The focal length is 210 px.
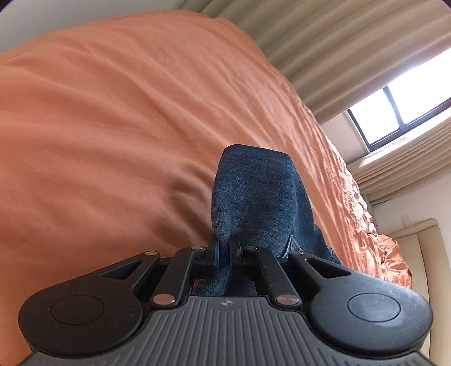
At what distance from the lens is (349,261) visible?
539 millimetres

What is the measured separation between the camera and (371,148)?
1618 mm

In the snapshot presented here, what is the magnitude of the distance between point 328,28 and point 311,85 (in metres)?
0.47

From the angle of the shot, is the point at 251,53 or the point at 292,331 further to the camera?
the point at 251,53

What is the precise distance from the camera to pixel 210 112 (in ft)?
1.10

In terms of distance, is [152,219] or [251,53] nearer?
[152,219]

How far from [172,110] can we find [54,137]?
0.16m

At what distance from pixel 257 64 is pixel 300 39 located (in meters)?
0.86

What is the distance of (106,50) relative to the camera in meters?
0.21

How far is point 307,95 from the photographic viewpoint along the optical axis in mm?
1355

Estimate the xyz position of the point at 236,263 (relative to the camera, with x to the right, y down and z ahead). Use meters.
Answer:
(0.003, 0.039, 0.103)

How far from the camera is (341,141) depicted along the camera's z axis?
64.15 inches

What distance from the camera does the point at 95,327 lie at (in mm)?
40

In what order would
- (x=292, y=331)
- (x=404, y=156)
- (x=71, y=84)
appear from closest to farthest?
(x=292, y=331) < (x=71, y=84) < (x=404, y=156)

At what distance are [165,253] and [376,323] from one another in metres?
0.18

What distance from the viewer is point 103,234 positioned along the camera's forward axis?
0.504 feet

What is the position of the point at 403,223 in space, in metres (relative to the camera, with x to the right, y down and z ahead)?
(1.570, 0.328, 1.400)
